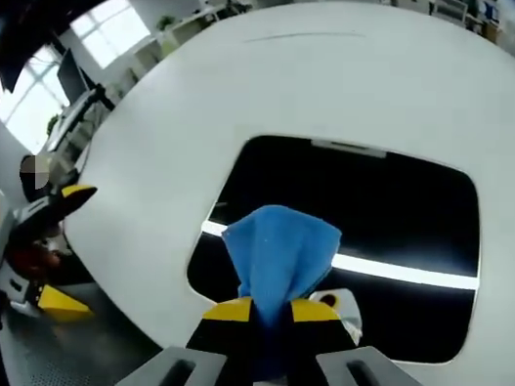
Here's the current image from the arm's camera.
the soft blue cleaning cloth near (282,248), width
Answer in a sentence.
To fit around the soft blue cleaning cloth near (282,248), the fingers should spread 2.4 inches.
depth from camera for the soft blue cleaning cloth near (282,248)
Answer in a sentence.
The range from the camera to the soft blue cleaning cloth near (282,248) is 4.3 inches.
